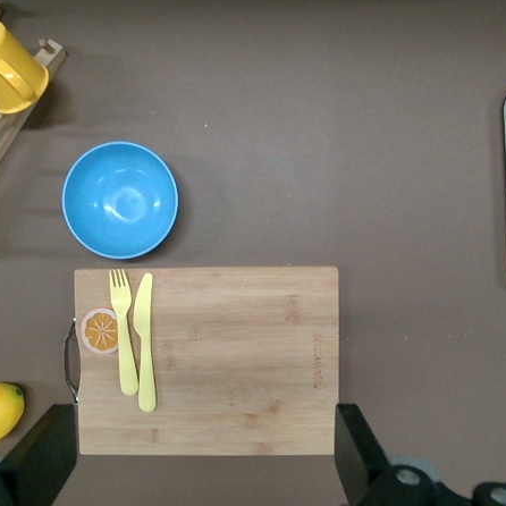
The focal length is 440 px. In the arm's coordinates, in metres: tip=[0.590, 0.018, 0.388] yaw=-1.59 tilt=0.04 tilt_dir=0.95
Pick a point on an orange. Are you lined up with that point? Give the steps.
Orange: pixel (98, 330)
Where the gripper would land: (237, 278)
Error right in the picture: about -0.175 m
Error up in the picture: about -0.063 m
Picture right, in the arm's axes = (cos(yaw), sin(yaw)) = (cos(-1.59), sin(-1.59)) = (-0.019, -1.000)
Picture up, in the arm's axes = (-sin(yaw), cos(yaw)) = (1.000, -0.019)
Move = error right * picture right + error up * picture up = -0.175 * (-0.019, -1.000) + (-0.063) * (1.000, -0.019) = (-0.060, 0.176) m
Goal = tip + move = (0.590, 0.018) + (-0.060, 0.176) = (0.530, 0.194) m
Length of the move = sqrt((-0.060)^2 + 0.176^2) = 0.186 m
Lined up (within 0.02 m)? 0.186 >= 0.02, so no
